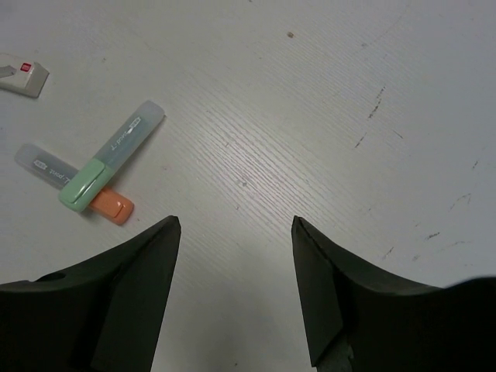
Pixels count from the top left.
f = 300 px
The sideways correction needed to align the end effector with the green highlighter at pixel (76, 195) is 13.3 cm to the left.
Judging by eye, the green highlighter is 24.4 cm from the camera.
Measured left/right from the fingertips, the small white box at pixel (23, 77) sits 20.5 cm to the left.
